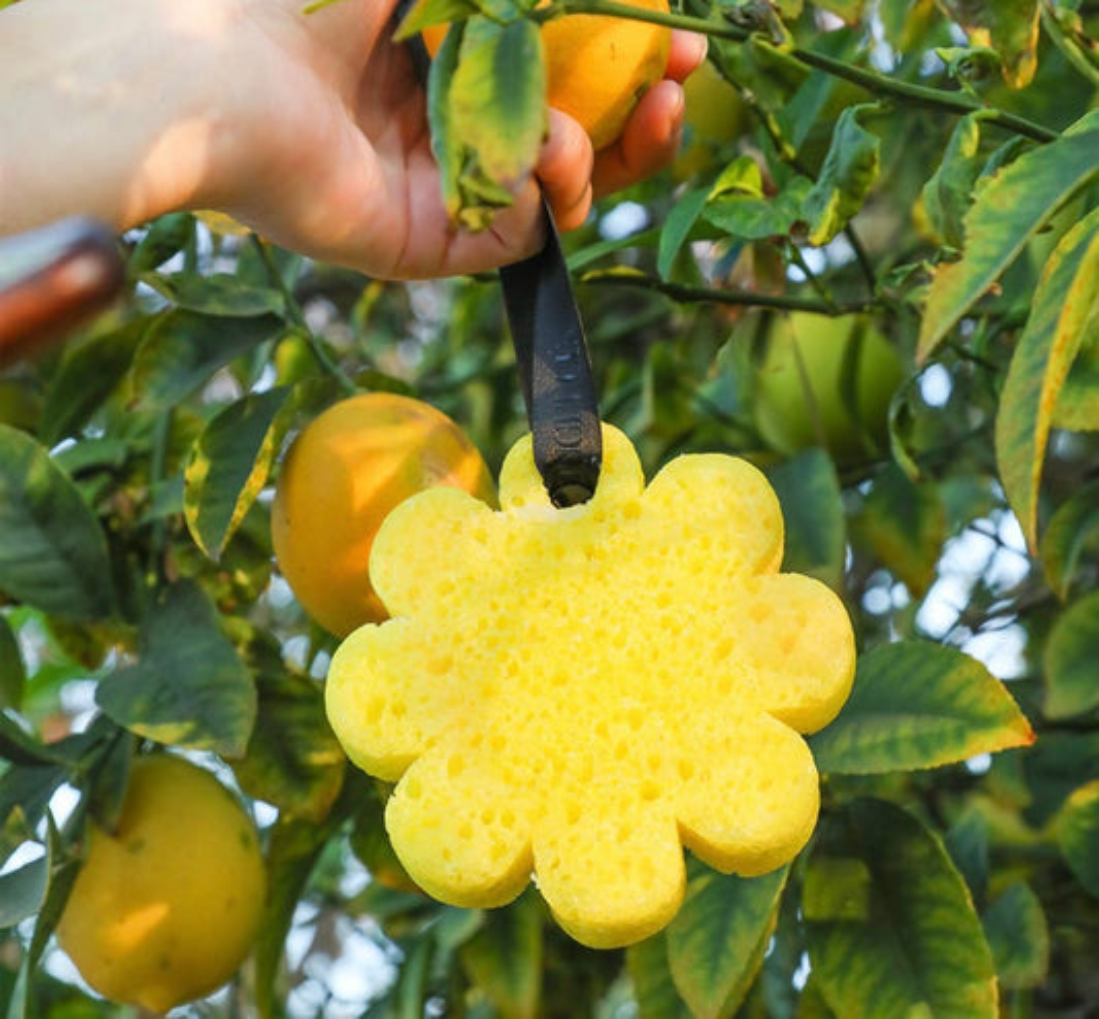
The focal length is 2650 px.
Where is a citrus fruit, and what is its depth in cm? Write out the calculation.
Location: (359, 496)
Edge pixels: (295, 597), (423, 403)
Size in the image = √((423 - 295)² + (597 - 403)²) = 232 px
Actual size ≈ 6.4 cm
Distance from the camera = focal length · actual size / size in the image = 2650 · 6.4 / 232 = 73.1 cm
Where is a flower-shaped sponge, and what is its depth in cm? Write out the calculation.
Location: (592, 689)
Edge pixels: (345, 747), (848, 623)
Size in the image = √((848 - 345)² + (747 - 623)²) = 518 px
Actual size ≈ 11.2 cm
Distance from the camera = focal length · actual size / size in the image = 2650 · 11.2 / 518 = 57.3 cm
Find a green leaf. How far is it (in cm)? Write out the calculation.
Location: (918, 712)
Edge pixels: (811, 739), (1009, 698)
Size in the image = √((1009 - 811)² + (739 - 698)²) = 202 px
Actual size ≈ 5.2 cm
Distance from the camera = focal length · actual size / size in the image = 2650 · 5.2 / 202 = 68.2 cm
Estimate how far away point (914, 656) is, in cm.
69.9
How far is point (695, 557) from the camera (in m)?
0.581
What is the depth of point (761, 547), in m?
0.584
